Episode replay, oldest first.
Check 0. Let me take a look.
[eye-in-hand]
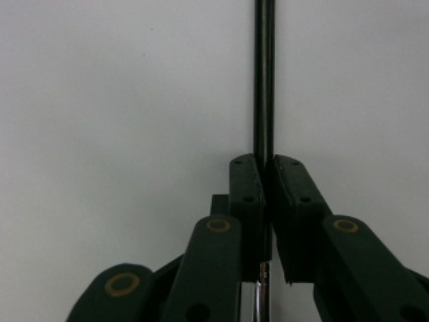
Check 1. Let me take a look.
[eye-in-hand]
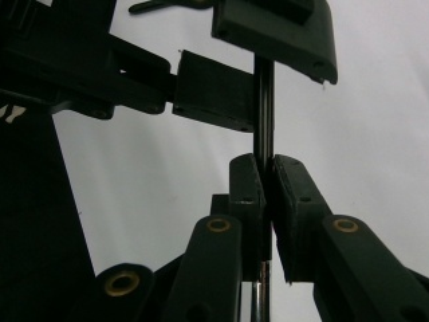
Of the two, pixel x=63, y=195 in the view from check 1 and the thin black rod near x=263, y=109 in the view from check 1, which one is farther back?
Pixel x=63, y=195 in the view from check 1.
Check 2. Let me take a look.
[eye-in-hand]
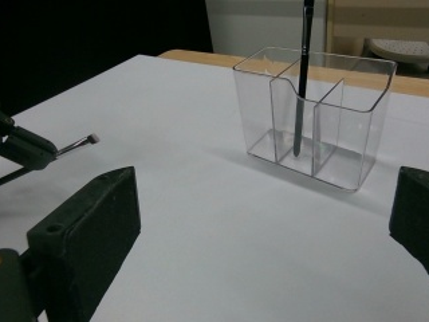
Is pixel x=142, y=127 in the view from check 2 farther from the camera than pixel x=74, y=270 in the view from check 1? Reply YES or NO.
YES.
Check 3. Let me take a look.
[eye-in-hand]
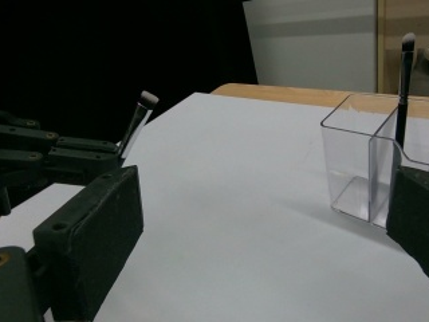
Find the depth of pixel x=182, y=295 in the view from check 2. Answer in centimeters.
21.5 cm.
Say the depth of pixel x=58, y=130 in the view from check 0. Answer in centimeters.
11.5 cm.
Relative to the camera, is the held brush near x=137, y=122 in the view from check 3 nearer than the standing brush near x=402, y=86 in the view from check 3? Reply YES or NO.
YES.
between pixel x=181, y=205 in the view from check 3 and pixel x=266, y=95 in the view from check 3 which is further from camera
Pixel x=266, y=95 in the view from check 3.
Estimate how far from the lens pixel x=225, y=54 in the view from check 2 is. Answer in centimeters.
179.2 cm.
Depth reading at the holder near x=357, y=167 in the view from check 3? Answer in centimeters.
23.2 cm.
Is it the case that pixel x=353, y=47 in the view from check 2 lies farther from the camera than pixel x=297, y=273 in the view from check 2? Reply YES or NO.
YES.
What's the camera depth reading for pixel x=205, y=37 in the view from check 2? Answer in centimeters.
163.0 cm.
